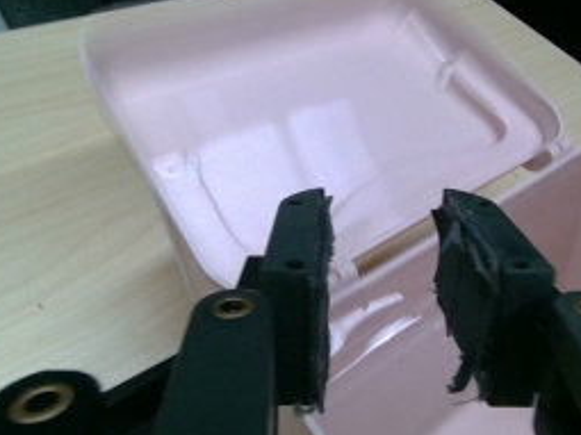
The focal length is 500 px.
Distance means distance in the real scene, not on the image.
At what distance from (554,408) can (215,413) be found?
0.157 ft

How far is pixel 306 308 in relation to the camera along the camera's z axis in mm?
78

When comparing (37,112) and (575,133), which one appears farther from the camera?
(575,133)

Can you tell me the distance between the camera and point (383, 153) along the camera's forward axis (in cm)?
27.5

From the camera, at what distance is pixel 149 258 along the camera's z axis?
1.059ft

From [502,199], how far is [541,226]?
0.076m

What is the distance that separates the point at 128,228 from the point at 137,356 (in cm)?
8.8

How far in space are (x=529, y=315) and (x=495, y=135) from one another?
0.239 metres

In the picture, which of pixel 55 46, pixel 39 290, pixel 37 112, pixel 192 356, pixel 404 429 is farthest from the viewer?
pixel 55 46

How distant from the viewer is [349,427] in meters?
0.267

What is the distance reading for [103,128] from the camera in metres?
0.386

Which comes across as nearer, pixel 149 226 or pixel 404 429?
pixel 404 429

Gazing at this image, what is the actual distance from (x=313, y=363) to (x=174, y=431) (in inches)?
1.27

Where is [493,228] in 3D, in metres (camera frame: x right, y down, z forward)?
(0.036, 0.002, 0.086)

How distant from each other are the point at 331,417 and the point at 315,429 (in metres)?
0.130

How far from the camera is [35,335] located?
0.287 meters

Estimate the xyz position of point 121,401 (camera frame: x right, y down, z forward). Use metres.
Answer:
(-0.022, 0.024, 0.067)

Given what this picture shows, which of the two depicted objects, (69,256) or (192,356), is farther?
(69,256)

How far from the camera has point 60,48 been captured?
17.18 inches

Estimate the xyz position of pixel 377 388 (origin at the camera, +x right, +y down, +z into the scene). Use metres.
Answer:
(0.049, 0.096, 0.276)

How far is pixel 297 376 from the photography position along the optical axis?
0.265 ft

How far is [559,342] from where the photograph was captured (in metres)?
0.064

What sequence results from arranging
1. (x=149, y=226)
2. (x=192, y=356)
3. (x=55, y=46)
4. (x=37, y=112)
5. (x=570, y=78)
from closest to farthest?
1. (x=192, y=356)
2. (x=149, y=226)
3. (x=37, y=112)
4. (x=55, y=46)
5. (x=570, y=78)
